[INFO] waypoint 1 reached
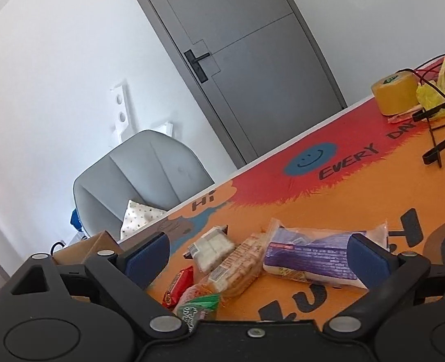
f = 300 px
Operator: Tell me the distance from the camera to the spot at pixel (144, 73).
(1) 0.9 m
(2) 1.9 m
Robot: 2
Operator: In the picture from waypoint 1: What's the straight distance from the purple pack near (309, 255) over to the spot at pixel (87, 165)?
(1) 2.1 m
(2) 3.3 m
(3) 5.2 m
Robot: 1
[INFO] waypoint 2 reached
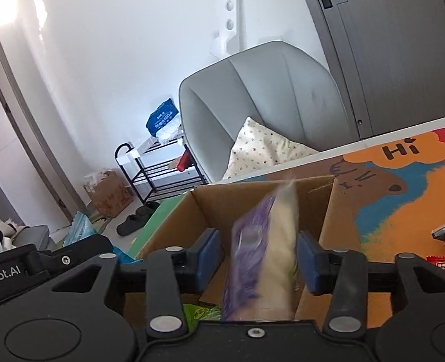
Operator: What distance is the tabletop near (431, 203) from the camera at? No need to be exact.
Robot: 0.3 m
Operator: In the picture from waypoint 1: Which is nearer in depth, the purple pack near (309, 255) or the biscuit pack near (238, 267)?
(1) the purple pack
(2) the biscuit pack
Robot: 1
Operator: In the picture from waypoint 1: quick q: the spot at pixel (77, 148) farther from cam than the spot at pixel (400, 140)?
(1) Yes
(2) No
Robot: 1
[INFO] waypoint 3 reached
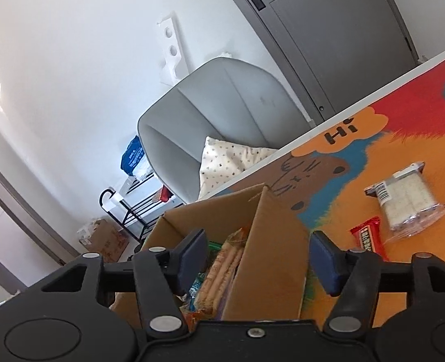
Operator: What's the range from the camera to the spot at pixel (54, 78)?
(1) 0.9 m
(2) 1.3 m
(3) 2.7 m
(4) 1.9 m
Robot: 4
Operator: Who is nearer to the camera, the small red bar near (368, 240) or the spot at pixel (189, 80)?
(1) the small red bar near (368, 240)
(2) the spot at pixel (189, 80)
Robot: 1
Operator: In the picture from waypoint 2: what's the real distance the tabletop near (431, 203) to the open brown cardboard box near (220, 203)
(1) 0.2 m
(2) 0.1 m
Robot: 1
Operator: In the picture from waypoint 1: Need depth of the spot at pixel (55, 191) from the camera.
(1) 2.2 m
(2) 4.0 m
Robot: 1
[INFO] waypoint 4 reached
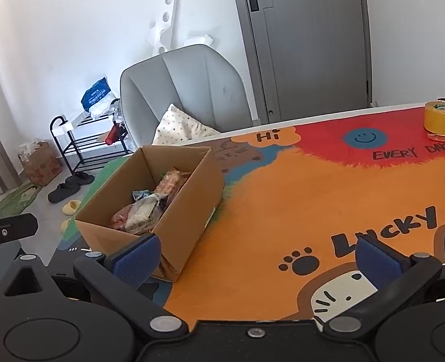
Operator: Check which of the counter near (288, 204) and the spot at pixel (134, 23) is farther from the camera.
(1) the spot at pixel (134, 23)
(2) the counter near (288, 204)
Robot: 1
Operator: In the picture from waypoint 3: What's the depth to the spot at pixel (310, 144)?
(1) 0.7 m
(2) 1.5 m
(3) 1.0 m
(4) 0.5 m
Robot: 4
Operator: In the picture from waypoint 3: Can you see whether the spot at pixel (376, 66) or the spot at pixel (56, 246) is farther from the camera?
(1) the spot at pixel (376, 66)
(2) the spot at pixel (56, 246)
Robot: 2
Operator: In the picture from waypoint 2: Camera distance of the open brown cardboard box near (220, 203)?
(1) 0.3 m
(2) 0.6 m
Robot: 1
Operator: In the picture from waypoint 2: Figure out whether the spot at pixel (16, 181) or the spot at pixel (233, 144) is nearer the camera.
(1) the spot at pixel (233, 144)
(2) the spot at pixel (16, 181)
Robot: 1
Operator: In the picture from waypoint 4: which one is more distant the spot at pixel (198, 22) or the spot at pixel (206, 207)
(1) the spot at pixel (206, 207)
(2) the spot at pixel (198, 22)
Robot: 2
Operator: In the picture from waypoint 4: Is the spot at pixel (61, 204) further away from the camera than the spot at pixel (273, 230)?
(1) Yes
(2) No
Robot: 1
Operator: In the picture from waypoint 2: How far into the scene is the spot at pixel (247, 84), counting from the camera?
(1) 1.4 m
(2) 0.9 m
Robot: 2
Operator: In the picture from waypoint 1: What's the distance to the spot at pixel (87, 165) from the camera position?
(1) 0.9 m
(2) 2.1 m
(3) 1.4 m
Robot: 2
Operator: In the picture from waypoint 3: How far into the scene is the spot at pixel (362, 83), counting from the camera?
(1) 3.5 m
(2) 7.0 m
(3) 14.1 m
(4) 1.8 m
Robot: 4
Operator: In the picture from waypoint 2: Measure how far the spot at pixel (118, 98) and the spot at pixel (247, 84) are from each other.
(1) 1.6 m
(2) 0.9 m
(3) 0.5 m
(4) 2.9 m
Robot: 1
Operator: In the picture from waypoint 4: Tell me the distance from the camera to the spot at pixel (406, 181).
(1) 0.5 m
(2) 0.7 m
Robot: 1
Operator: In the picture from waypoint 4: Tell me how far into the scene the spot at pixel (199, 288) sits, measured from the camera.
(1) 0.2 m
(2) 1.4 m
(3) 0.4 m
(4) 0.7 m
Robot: 3
